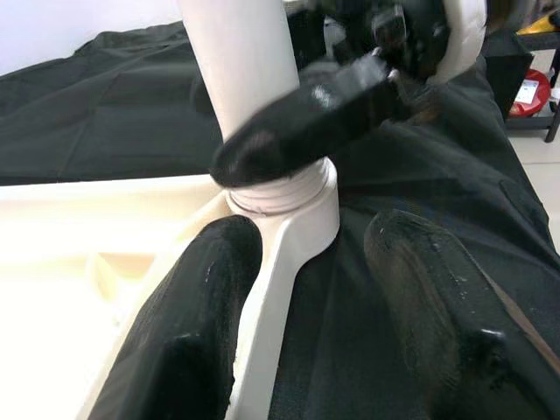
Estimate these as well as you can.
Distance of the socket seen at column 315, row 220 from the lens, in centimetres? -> 19.0 centimeters from the camera.
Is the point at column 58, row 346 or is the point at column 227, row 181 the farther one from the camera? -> It's the point at column 58, row 346.
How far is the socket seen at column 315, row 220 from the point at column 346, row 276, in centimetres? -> It comes to 3.8 centimeters.
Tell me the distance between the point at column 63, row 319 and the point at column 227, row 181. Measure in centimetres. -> roughly 14.2 centimeters
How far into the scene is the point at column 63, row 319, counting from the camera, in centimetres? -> Looks like 20.4 centimeters.
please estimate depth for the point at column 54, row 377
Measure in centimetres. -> Roughly 18.2 centimeters.
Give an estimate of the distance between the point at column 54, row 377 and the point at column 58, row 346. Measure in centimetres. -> Close to 1.8 centimeters.
